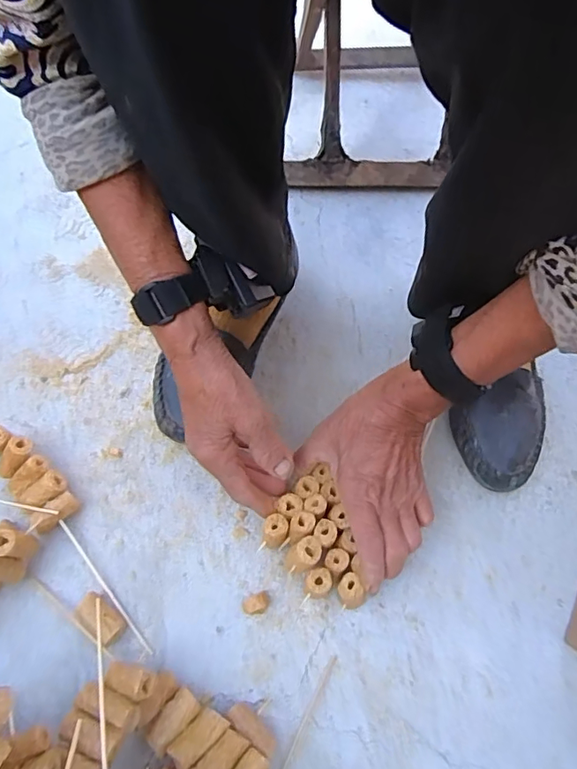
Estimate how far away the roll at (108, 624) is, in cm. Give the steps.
Edge pixels: (81, 599), (118, 638)
True size ≈ 4.1 cm
Size in the image = √((118 - 81)² + (638 - 599)²) = 54 px
Focal length ≈ 520 px
Depth = focal length × true size / size in the image = 520 × 4.1 / 54 = 39.5 cm
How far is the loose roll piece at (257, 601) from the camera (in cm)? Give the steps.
Edge pixels: (242, 602), (270, 602)
True size ≈ 2.2 cm
Size in the image = 270 - 242 = 28 px
Depth = focal length × true size / size in the image = 520 × 2.2 / 28 = 40.9 cm
